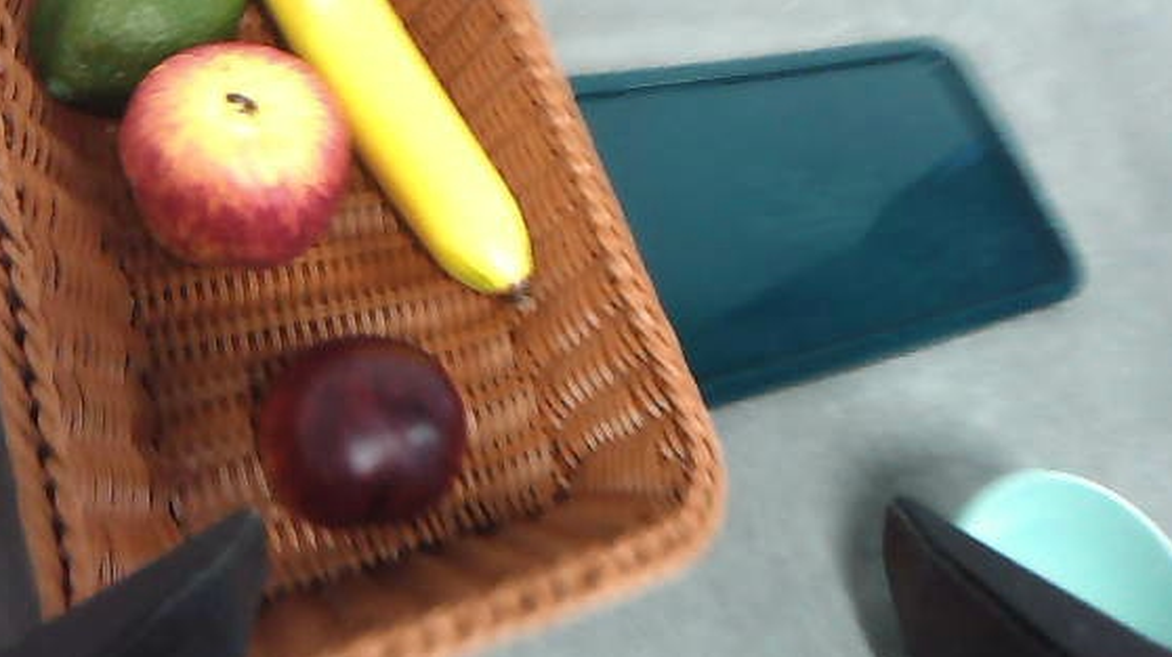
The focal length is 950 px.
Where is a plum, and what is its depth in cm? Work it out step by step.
Position in the image: (358, 429)
Edge pixels: (260, 446), (465, 417)
Span in pixels = √((465 - 260)² + (446 - 417)²) = 207 px
Real span ≈ 6.0 cm
Distance from the camera = focal length · real span / span in pixels = 950 · 6.0 / 207 = 27.5 cm
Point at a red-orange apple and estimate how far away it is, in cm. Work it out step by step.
Position in the image: (232, 150)
Edge pixels: (236, 43), (236, 265)
Span in pixels = 265 - 43 = 222 px
Real span ≈ 7.1 cm
Distance from the camera = focal length · real span / span in pixels = 950 · 7.1 / 222 = 30.4 cm
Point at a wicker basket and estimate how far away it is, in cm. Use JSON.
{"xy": [631, 347], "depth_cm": 32.8}
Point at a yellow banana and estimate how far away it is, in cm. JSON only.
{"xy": [364, 49], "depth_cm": 34.2}
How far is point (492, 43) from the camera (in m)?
0.376
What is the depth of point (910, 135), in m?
0.499
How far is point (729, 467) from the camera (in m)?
0.386
